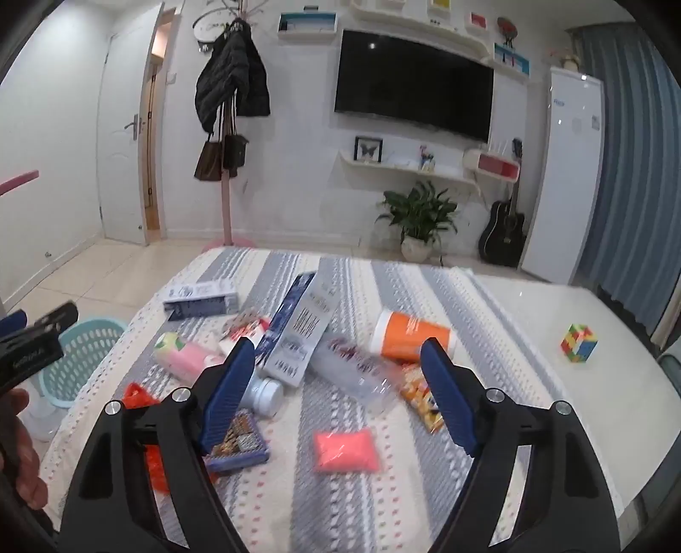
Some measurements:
1. State how much farther from the camera the spot at pixel (354, 183) is than the spot at pixel (354, 436).
a. 1.4 m
b. 0.7 m
c. 3.1 m
a
2. What's the difference between how far the spot at pixel (121, 223) is and how far the spot at pixel (366, 379) is from the camera?
a. 1.3 m
b. 2.6 m
a
3. Depth to the spot at pixel (460, 461), please.
a. 0.1 m
b. 0.2 m
b
4. From this vantage point, how far off is the spot at pixel (467, 197)?
a. 0.8 m
b. 1.7 m
c. 0.4 m
b
5. What depth does the camera see the spot at pixel (542, 273) at?
a. 1.6 m
b. 0.7 m
a
6. The spot at pixel (121, 223) and the spot at pixel (354, 436): distance?
a. 2.4 m
b. 1.2 m
a
